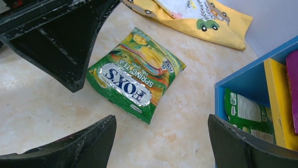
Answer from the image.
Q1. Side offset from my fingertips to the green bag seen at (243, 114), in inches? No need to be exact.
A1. right 7 in

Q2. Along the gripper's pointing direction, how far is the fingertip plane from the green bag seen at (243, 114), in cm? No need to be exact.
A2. 13 cm

